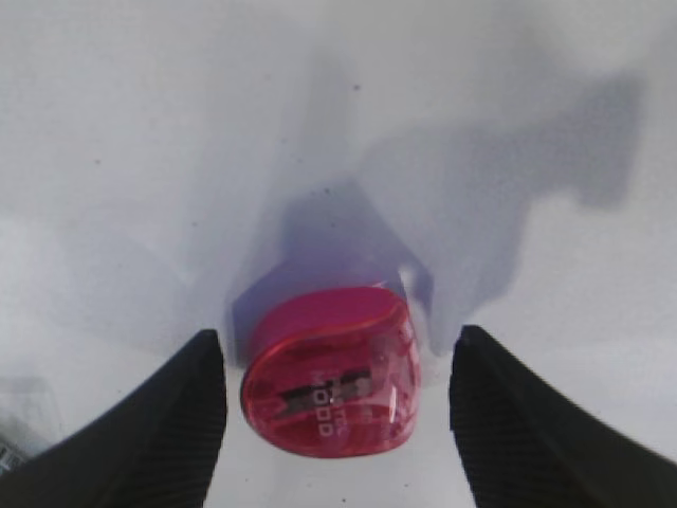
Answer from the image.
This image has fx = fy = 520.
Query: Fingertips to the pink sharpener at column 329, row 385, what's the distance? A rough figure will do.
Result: approx. 1 centimeter
